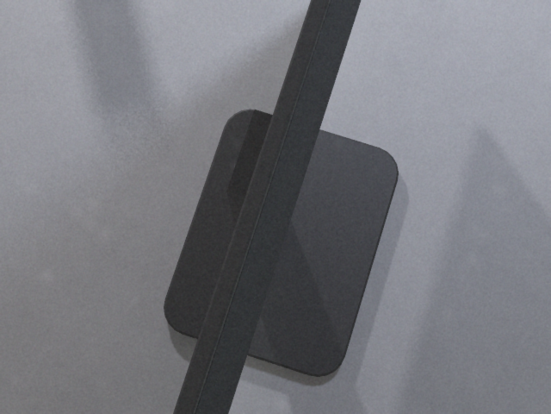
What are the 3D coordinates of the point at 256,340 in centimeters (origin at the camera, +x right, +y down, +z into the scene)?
(-1.7, 11.9, 79.0)

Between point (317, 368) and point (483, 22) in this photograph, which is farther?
point (483, 22)

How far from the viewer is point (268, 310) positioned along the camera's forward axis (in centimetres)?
79.5

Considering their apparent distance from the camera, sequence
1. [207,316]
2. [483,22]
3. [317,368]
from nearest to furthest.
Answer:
[207,316], [317,368], [483,22]

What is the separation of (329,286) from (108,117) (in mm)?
263

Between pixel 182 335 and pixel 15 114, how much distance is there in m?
0.265

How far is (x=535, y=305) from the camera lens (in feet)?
2.646

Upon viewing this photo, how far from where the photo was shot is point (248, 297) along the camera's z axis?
1.608ft

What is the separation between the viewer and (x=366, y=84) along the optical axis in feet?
2.786

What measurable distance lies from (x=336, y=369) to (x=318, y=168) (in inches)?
7.24

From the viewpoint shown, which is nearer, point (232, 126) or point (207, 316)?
point (207, 316)

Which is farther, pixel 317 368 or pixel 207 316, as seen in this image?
pixel 317 368

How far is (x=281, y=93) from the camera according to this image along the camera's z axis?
396 mm

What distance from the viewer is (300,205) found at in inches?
32.07

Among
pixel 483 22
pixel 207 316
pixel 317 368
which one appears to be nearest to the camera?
pixel 207 316

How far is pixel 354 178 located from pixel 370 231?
0.051m

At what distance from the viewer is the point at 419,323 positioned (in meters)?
0.803

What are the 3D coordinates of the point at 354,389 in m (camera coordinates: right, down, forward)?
(0.070, 0.163, 0.791)

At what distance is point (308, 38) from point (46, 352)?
499 mm

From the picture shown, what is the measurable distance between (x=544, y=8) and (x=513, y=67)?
2.76 inches

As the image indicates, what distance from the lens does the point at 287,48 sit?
85.6cm

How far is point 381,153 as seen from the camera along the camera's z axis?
0.825m

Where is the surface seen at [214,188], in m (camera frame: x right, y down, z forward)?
(-0.056, -0.017, 0.818)
